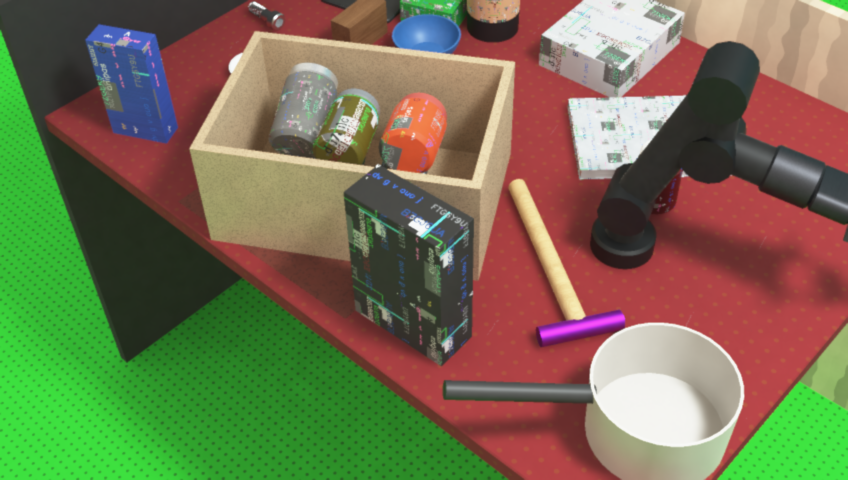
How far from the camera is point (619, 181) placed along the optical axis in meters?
1.400

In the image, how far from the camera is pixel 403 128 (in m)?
1.438

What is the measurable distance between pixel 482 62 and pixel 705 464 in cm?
62.4

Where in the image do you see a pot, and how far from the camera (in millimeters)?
[646,400], 1305 millimeters

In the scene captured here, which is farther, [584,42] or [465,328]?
[584,42]

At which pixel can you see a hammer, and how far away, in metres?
(559, 282), 1.411 metres

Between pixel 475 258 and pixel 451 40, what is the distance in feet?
1.693

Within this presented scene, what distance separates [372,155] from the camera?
63.86 inches

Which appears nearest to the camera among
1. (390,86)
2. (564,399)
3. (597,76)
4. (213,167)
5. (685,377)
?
(564,399)

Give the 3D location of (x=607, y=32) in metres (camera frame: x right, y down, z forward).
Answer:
(0.293, -0.331, 1.726)

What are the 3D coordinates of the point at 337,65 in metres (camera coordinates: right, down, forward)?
(-0.125, -0.252, 1.558)

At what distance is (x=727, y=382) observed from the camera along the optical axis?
124.9cm

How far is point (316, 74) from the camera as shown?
1.493 m

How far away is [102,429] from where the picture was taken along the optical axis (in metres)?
2.049

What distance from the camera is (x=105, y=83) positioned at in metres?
1.599

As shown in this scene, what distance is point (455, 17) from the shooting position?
1.819m

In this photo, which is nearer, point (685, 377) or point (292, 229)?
point (685, 377)

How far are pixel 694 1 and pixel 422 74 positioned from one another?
1.697 feet

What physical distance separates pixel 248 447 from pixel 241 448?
0.043 feet
